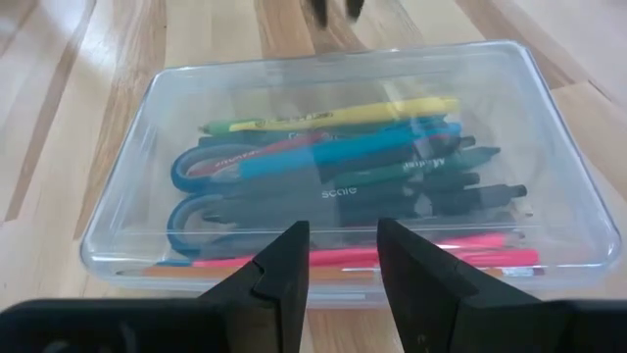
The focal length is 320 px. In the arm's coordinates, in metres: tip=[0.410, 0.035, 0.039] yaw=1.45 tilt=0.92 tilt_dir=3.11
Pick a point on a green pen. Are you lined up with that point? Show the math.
Green pen: at (464, 160)
Spot straight below the gripper: (348, 273)
Error right in the image ≈ 0.069 m
Error up in the image ≈ 0.063 m
Image right, in the arm's axes = (cos(yaw), sin(yaw)) = (cos(1.45), sin(1.45)) = (0.121, 0.993)
Image up, in the arm's axes = (-sin(yaw), cos(yaw)) = (-0.993, 0.121)
Move = error right · image right + error up · image up = 0.069 · (0.121, 0.993) + 0.063 · (-0.993, 0.121) = (-0.054, 0.076) m
Goal = tip + move = (0.410, 0.035) + (-0.054, 0.076) = (0.356, 0.111) m
Distance to move = √((-0.054)² + 0.076²) = 0.093 m
Lined up (within 0.02 m)? 0.093 ≥ 0.02, so no
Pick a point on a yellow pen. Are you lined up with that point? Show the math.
Yellow pen: at (429, 106)
Spot straight below the gripper: (348, 273)
Error right in the image ≈ 0.056 m
Error up in the image ≈ 0.104 m
Image right, in the arm's axes = (cos(yaw), sin(yaw)) = (cos(1.45), sin(1.45)) = (0.121, 0.993)
Image up, in the arm's axes = (-sin(yaw), cos(yaw)) = (-0.993, 0.121)
Move = error right · image right + error up · image up = 0.056 · (0.121, 0.993) + 0.104 · (-0.993, 0.121) = (-0.096, 0.068) m
Goal = tip + move = (0.410, 0.035) + (-0.096, 0.068) = (0.314, 0.103) m
Distance to move = √((-0.096)² + 0.068²) = 0.118 m
Lined up (within 0.02 m)? 0.118 ≥ 0.02, so no
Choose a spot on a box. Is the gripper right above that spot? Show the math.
Box: at (416, 136)
Spot straight below the gripper: (348, 273)
Error right in the image ≈ 0.045 m
Error up in the image ≈ 0.080 m
Image right, in the arm's axes = (cos(yaw), sin(yaw)) = (cos(1.45), sin(1.45)) = (0.121, 0.993)
Image up, in the arm's axes = (-sin(yaw), cos(yaw)) = (-0.993, 0.121)
Move = error right · image right + error up · image up = 0.045 · (0.121, 0.993) + 0.080 · (-0.993, 0.121) = (-0.074, 0.054) m
Goal = tip + move = (0.410, 0.035) + (-0.074, 0.054) = (0.336, 0.089) m
Distance to move = √((-0.074)² + 0.054²) = 0.092 m
Lined up (within 0.02 m)? 0.092 ≥ 0.02, so no
